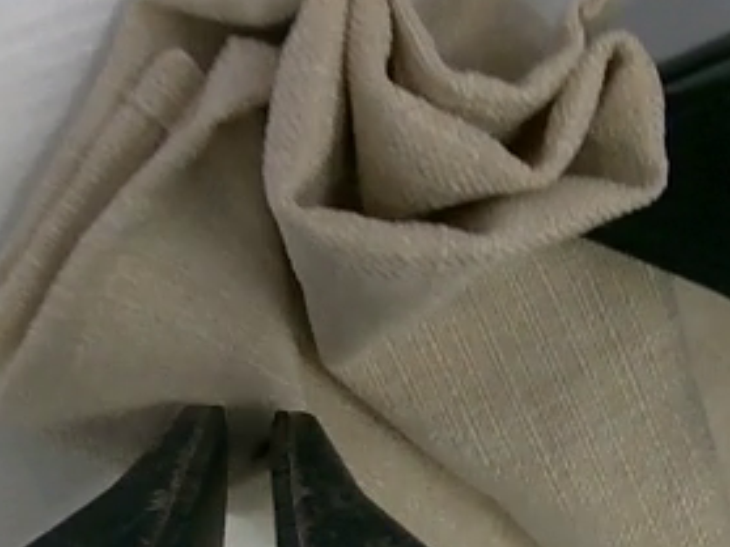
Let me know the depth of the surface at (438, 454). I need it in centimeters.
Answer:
Estimated at 16 cm.
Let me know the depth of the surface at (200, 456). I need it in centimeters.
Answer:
Estimated at 12 cm.
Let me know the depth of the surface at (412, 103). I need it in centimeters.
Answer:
Estimated at 12 cm.
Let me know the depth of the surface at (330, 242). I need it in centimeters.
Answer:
Estimated at 13 cm.
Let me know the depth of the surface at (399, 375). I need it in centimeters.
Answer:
Estimated at 16 cm.
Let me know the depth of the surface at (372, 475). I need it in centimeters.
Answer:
Estimated at 16 cm.
